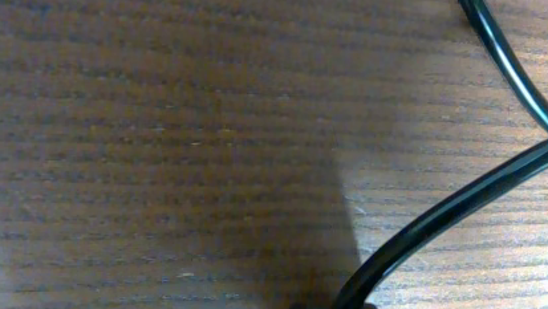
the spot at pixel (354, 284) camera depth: 0.091 meters
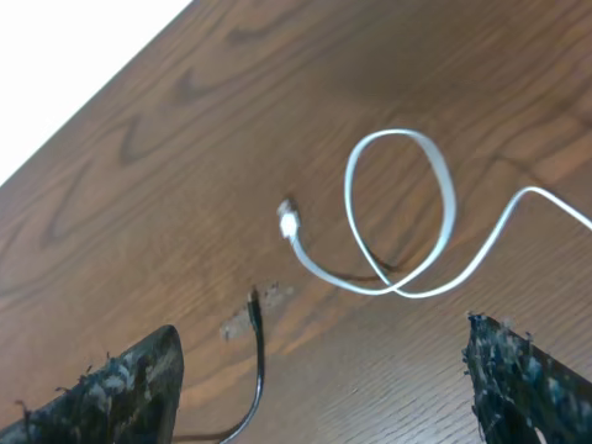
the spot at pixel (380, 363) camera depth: 0.306 meters
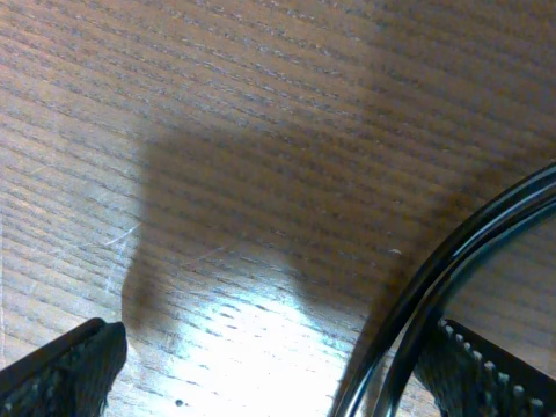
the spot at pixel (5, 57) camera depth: 0.090 meters
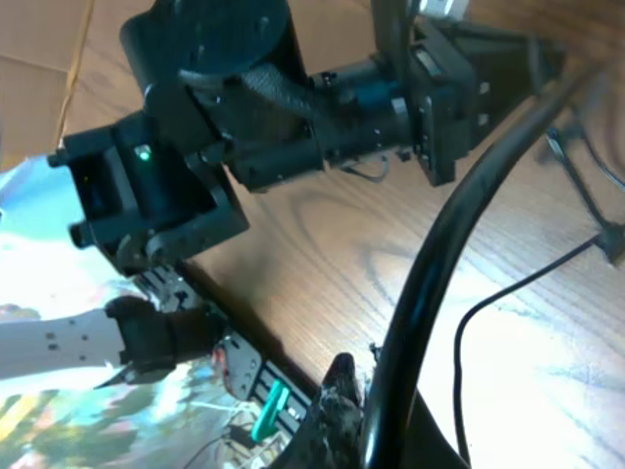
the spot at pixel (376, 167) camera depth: 0.451 meters
